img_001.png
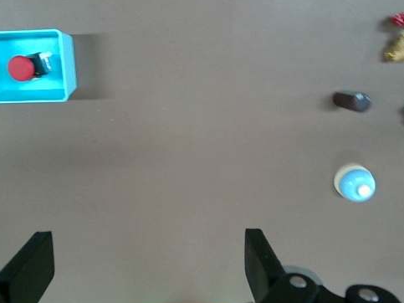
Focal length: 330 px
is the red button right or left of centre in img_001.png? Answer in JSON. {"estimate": "left"}
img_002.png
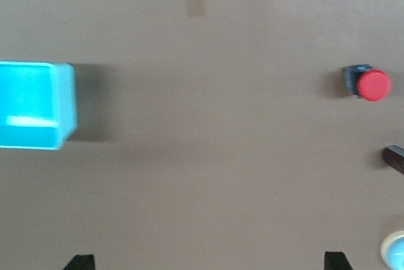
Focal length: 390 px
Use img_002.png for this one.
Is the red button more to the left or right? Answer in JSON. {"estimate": "right"}
